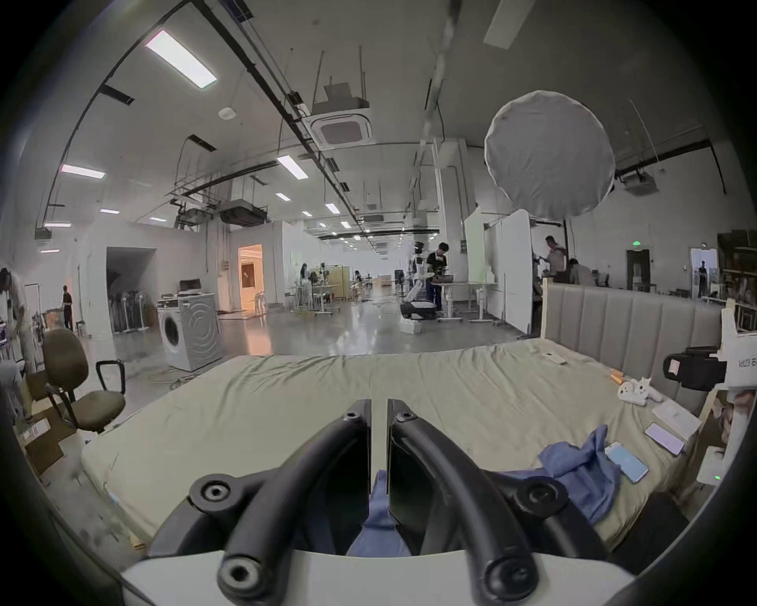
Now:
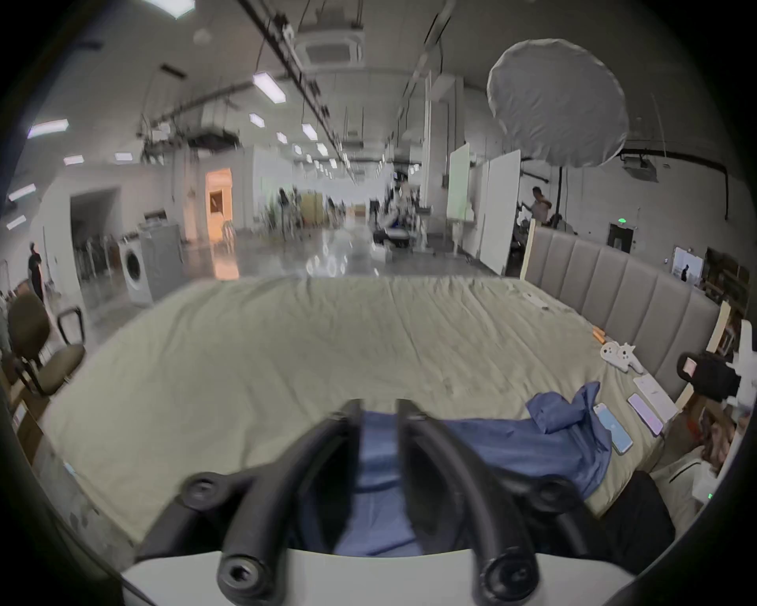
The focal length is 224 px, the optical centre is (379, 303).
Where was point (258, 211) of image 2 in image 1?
[288, 285]
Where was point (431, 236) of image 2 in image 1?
[457, 303]
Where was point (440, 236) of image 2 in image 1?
[466, 302]
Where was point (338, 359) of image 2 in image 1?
[374, 431]
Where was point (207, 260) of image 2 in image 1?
[241, 332]
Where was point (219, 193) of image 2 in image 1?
[250, 265]
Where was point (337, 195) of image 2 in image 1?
[363, 268]
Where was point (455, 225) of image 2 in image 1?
[479, 290]
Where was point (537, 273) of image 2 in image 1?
[556, 330]
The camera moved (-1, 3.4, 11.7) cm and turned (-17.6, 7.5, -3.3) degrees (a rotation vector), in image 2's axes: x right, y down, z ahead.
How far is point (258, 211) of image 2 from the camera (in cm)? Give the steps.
Same point in image 1: (288, 285)
Lens distortion: too large to triangulate
Depth by eye: about 586.2 cm
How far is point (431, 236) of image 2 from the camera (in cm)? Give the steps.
Same point in image 1: (457, 303)
Lens distortion: small
Corrected for the turn = (457, 303) rotated by (17.6, -7.5, 3.3) degrees = (430, 237)
Shift in x = 430 - 431 = -1 px, too small to triangulate
Depth by eye: about 575.5 cm
